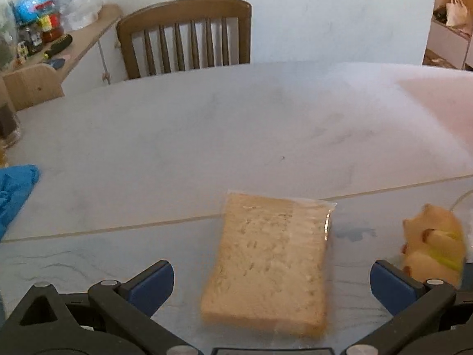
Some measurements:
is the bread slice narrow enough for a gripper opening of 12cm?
yes
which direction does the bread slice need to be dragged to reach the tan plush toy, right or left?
right
